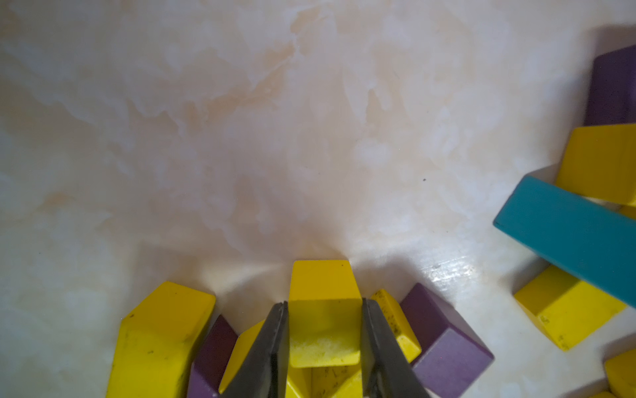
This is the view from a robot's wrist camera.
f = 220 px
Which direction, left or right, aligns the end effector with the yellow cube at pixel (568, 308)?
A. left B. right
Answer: B. right
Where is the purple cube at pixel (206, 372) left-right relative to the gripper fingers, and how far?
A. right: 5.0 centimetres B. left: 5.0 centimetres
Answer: B. left: 5.0 centimetres
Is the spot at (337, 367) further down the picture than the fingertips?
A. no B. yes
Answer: B. yes
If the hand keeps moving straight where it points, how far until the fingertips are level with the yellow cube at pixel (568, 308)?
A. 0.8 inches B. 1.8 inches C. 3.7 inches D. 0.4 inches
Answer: D. 0.4 inches
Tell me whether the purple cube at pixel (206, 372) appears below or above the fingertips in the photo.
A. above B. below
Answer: B. below
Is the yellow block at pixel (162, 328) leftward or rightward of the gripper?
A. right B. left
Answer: B. left
